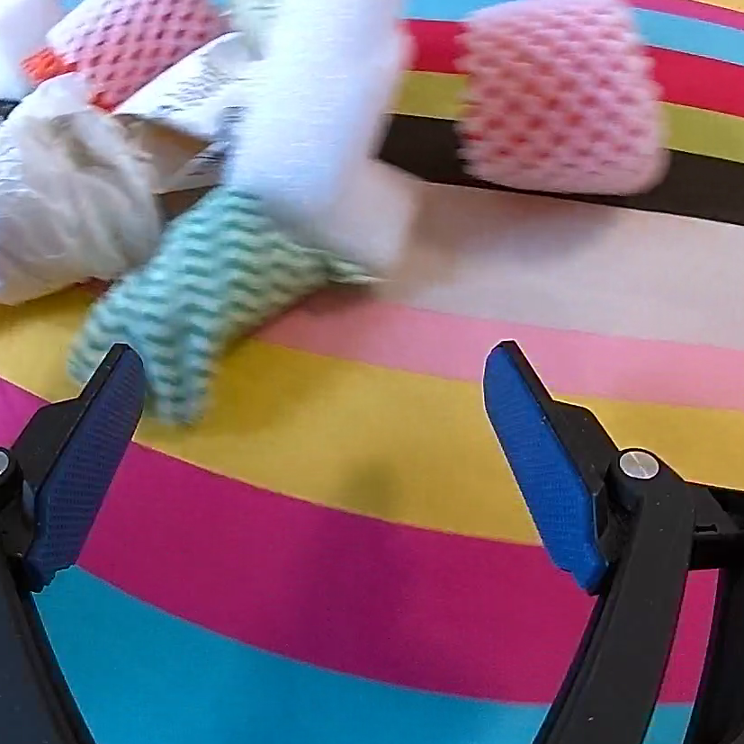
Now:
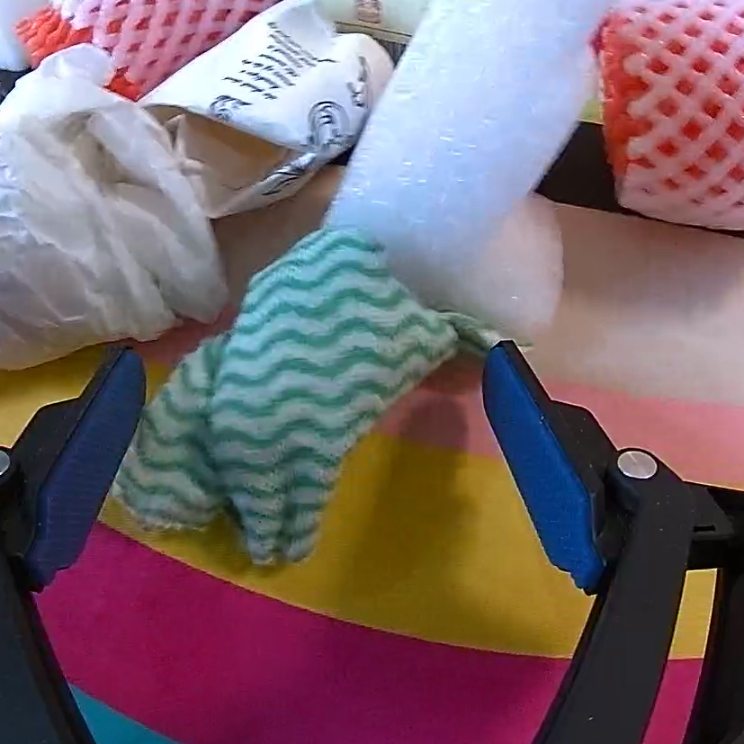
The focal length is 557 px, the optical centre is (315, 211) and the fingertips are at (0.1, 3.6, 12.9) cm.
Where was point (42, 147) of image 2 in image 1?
[38, 136]
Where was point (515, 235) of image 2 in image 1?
[361, 192]
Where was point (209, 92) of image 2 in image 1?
[155, 103]
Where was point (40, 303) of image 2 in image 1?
[32, 243]
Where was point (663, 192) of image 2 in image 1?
[499, 160]
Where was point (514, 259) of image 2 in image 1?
[362, 210]
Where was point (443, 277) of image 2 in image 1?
[299, 216]
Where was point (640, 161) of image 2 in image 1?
[480, 137]
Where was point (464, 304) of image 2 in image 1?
[323, 242]
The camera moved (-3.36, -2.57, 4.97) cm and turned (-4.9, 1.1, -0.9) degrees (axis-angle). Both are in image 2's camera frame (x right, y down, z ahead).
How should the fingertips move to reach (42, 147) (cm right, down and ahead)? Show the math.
In image 1: (38, 136)
Lens distortion: significant, but it mostly cancels in the depth
With the camera's turn undone = (38, 136) rotated by (4.9, -1.1, 0.9) degrees = (22, 81)
Shift in y = 81 - 147 = -66 px
Pixels from centre = 81 - 211 = -130 px
Depth = (focal length * move down - pixels from centre * move ahead) / shift = (557 * (-2.57) - (-130) * 4.97) / (-66) = (-1431.49 - (-646.1)) / (-66) = -785.39 / (-66) = 11.9 cm
Right of the camera ≈ -6.4 cm
Down from the camera ≈ -1.5 cm
From the fingertips = (right, down, depth) - fingertips = (-6.4, -1.5, 11.9) - (0.1, 3.6, 12.9) = (-6.5, -5.1, -1.0) cm
Between the fingers? no
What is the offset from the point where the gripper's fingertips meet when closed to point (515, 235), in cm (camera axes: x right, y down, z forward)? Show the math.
In image 1: (361, 192)
Lens distortion: small
With the camera's turn undone = (361, 192) rotated by (4.9, -1.1, 0.9) degrees = (351, 145)
Shift in x = 351 - 515 = -164 px
Pixels from centre = 351 - 315 = 36 px
Depth = (focal length * move right - pixels from centre * move ahead) / shift = (557 * (-3.36) - 36 * 4.97) / (-164) = (-1871.52 - 178.92) / (-164) = -2050.44 / (-164) = 12.5 cm
Right of the camera ≈ 4.7 cm
Down from the camera ≈ 0.6 cm
From the fingertips = (right, down, depth) - fingertips = (4.7, 0.6, 12.5) - (0.1, 3.6, 12.9) = (4.6, -3.0, -0.4) cm
Between the fingers? no
